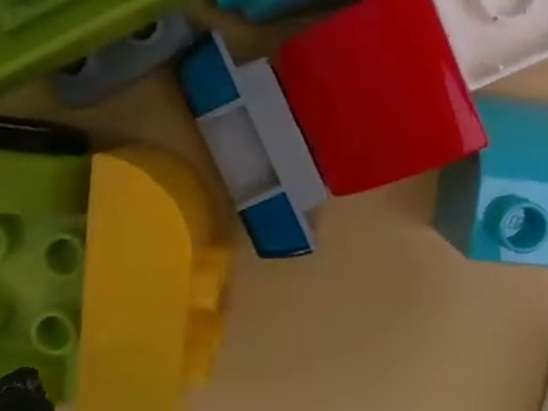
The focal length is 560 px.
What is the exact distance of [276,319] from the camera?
0.444 ft

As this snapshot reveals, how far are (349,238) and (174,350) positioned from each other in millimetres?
49

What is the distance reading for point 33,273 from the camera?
4.46 inches

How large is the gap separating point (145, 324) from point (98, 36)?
0.051m

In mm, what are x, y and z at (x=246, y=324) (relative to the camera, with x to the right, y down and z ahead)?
(-6, 29, 136)

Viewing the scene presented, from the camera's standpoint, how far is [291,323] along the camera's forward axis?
13.5 centimetres

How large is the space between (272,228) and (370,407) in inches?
2.20

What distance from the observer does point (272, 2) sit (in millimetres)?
103

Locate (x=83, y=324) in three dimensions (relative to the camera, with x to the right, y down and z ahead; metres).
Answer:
(-0.034, 0.022, 0.102)

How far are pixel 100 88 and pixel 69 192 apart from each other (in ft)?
0.080

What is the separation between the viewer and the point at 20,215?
0.366ft

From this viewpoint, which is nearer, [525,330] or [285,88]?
[285,88]

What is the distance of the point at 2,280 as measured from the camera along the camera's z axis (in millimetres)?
114

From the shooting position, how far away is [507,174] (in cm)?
9.9

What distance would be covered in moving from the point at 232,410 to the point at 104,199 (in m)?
0.069

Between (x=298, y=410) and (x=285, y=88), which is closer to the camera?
(x=285, y=88)

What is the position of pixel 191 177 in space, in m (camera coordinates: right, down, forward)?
(-0.018, -0.006, 0.123)

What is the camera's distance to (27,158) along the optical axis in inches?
4.06

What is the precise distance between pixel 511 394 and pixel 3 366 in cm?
11.6

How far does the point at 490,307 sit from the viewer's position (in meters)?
0.132

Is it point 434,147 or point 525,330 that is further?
point 525,330
